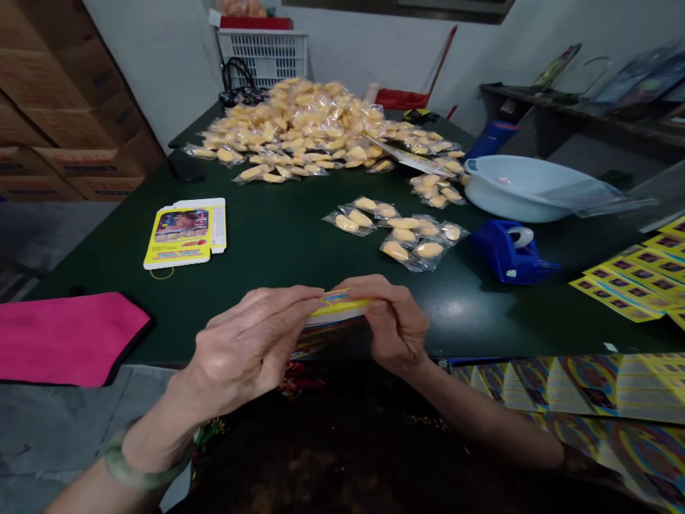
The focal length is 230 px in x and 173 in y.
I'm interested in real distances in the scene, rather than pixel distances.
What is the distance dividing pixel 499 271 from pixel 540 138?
6.761 feet

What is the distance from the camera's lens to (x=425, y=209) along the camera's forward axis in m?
0.663

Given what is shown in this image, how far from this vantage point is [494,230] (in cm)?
47.5

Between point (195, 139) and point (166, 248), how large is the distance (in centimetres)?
63.4

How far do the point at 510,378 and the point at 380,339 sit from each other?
2.925ft

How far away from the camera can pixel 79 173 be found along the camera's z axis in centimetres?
114.6

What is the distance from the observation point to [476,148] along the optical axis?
0.777 m

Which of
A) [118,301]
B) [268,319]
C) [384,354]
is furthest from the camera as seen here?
[118,301]

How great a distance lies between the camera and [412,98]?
158.5 cm

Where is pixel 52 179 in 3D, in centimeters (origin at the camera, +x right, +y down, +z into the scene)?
(-187.5, -67.2, 118.1)

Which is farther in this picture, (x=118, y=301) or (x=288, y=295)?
(x=118, y=301)

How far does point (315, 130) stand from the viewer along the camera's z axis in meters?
0.739

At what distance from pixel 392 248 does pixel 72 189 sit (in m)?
2.222

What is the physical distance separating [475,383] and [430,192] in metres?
0.923

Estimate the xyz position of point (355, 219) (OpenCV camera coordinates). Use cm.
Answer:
(2.5, -10.6, 48.7)

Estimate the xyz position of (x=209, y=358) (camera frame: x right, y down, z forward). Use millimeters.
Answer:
(-73, 74, 115)

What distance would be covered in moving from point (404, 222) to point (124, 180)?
72.06 inches

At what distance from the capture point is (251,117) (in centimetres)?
70.5

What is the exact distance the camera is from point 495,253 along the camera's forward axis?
1.508 feet

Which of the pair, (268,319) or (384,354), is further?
(384,354)

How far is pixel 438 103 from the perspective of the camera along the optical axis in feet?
6.384

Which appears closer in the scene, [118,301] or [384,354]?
[384,354]

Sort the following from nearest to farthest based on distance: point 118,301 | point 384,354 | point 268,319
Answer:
point 268,319 → point 384,354 → point 118,301
